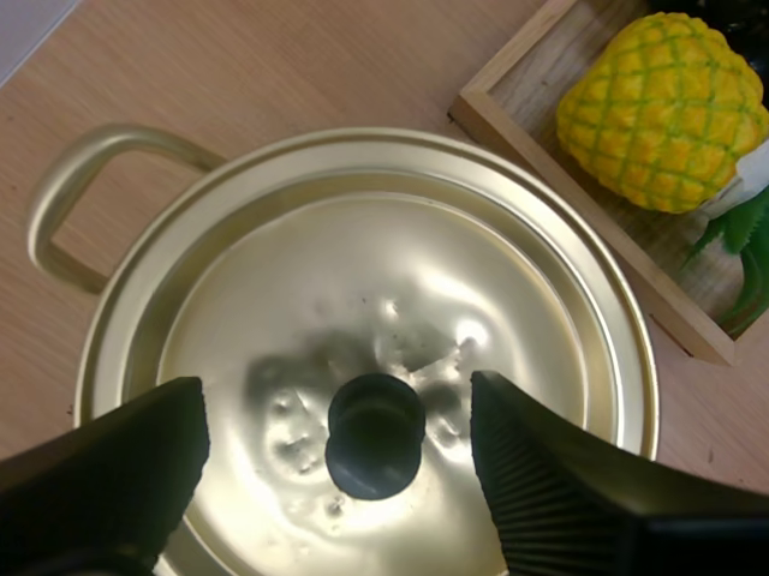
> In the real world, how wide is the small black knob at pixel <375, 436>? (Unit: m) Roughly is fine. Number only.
0.02
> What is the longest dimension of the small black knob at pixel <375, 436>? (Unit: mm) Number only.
34
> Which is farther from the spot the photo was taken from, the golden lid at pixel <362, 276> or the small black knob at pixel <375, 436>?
golden lid
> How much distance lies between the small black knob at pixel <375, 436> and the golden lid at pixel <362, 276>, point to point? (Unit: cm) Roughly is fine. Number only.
5
